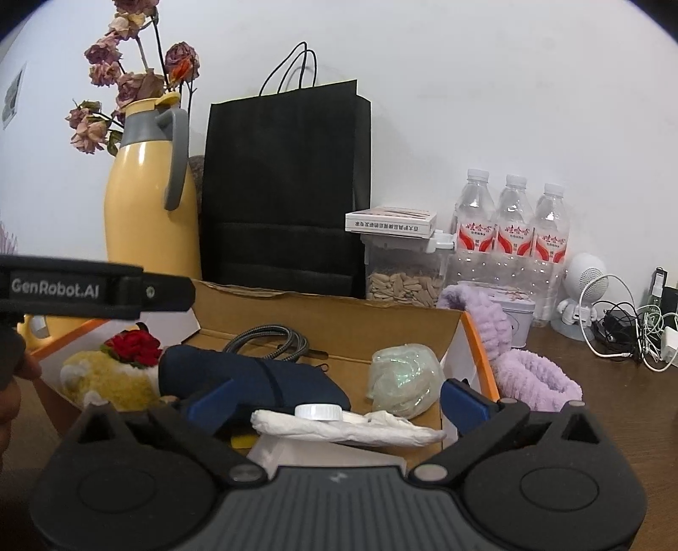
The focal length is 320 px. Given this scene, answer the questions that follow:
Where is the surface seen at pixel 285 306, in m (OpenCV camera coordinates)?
(-0.057, 0.001, 0.326)

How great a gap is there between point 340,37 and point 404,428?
0.58 m

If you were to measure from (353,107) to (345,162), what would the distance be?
75 millimetres

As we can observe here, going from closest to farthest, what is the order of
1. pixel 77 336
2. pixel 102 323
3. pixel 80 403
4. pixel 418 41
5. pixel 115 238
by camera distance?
pixel 80 403, pixel 77 336, pixel 102 323, pixel 115 238, pixel 418 41

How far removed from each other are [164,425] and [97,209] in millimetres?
932

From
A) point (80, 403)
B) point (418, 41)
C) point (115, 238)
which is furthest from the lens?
point (418, 41)

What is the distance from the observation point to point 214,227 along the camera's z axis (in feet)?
1.51

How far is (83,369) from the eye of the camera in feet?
0.54

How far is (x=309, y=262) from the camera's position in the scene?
0.43 m

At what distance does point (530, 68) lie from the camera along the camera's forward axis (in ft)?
1.08

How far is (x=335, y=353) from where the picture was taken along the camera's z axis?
330 mm

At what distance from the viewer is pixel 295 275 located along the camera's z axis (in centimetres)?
43.9

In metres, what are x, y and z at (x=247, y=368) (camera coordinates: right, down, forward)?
(-0.062, 0.042, 0.203)

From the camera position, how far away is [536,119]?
36.4cm

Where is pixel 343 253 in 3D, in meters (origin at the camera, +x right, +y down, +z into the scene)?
(0.004, -0.068, 0.407)

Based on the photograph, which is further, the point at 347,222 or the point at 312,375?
the point at 347,222

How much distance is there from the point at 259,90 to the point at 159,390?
53.4 cm

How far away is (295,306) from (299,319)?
0.049ft

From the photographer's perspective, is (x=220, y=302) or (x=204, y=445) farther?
(x=220, y=302)

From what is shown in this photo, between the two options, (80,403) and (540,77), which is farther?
(540,77)

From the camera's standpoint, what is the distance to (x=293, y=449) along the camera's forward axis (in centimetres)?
15.1

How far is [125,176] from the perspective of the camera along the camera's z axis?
11.78 inches

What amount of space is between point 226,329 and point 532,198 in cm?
48.3
